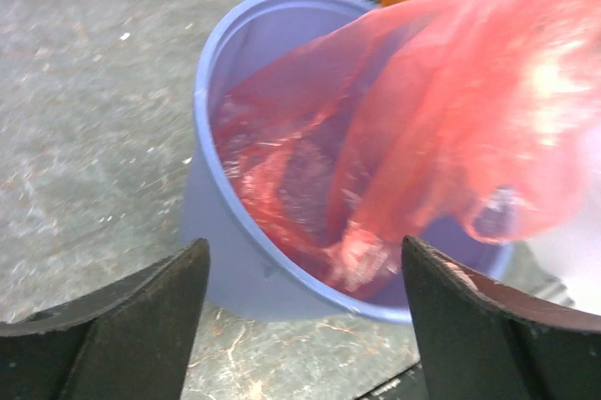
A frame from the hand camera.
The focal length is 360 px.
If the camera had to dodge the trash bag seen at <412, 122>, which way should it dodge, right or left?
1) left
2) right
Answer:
1
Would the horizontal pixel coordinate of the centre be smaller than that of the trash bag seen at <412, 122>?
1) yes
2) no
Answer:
1
